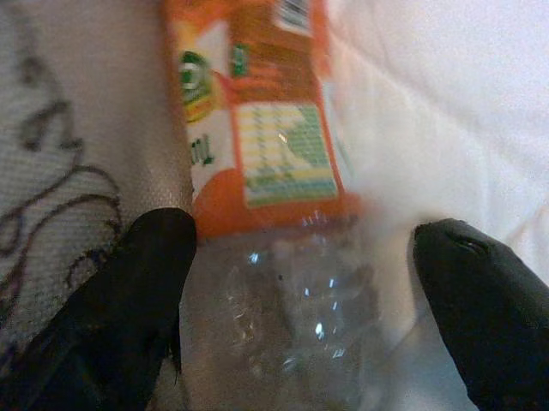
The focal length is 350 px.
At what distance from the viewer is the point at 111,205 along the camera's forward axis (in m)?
0.088

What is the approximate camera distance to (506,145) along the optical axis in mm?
102

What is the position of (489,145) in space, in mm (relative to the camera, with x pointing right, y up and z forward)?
(64, 18, 103)

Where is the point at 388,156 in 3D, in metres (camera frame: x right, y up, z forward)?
(0.034, 0.015, 0.106)

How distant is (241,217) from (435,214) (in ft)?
0.195

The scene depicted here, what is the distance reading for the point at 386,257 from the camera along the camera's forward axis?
9.6cm

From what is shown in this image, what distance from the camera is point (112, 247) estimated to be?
0.088 meters

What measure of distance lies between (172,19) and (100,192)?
0.053 meters

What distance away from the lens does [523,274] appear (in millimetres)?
67

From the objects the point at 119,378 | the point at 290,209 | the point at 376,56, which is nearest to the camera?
the point at 119,378

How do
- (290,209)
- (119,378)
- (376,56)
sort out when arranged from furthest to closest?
(376,56)
(290,209)
(119,378)

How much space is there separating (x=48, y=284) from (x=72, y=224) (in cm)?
1.4

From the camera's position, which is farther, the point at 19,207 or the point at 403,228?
the point at 403,228

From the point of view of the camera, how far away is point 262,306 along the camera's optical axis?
0.286ft

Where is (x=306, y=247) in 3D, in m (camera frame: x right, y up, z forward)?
(0.008, -0.011, 0.089)

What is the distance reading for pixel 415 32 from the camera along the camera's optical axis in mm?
110

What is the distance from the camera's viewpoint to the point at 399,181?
0.345ft

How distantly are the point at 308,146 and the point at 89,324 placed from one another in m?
0.061

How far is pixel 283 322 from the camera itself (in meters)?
0.086

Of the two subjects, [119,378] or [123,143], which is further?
[123,143]

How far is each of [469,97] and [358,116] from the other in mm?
35

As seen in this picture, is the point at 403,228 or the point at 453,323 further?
the point at 403,228
